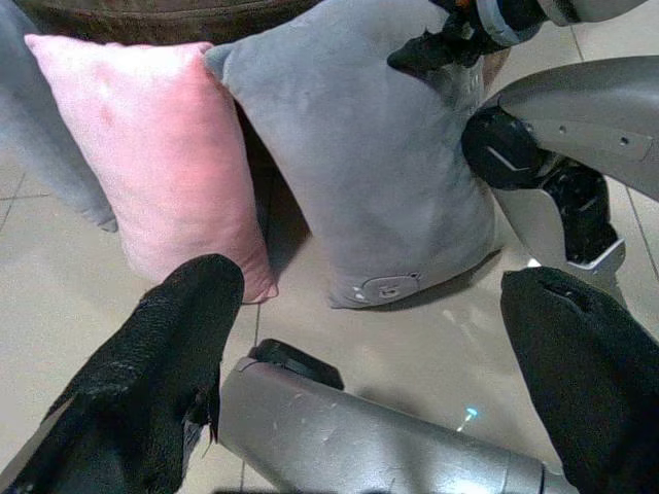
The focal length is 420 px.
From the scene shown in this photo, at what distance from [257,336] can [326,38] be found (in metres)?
0.443

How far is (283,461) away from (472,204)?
351mm

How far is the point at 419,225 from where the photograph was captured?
0.465 m

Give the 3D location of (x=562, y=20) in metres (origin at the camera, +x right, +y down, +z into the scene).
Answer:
(0.152, -0.153, 0.279)

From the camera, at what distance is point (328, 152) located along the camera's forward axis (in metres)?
0.412

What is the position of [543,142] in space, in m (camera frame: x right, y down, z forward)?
(0.185, -0.094, 0.372)

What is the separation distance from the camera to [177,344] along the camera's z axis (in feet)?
0.220

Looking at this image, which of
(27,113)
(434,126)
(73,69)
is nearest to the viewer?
(434,126)

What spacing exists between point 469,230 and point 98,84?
446 millimetres

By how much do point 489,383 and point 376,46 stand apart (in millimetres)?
454

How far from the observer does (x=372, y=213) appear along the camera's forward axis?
0.453 meters

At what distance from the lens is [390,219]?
0.457 meters

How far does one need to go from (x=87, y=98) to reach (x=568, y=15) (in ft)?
1.552

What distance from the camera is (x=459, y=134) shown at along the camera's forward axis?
424 mm

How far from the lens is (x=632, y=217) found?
633mm

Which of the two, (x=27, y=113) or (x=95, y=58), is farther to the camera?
(x=27, y=113)

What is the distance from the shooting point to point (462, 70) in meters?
0.385

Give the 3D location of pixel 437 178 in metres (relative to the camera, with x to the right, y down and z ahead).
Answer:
(0.105, -0.071, 0.431)

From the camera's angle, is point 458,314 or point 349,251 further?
point 458,314

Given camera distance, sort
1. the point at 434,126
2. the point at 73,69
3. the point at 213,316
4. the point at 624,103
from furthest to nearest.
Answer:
the point at 73,69 → the point at 434,126 → the point at 624,103 → the point at 213,316

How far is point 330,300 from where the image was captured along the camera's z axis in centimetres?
65.3

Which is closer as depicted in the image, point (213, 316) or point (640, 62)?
point (213, 316)

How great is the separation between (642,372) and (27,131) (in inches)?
29.34
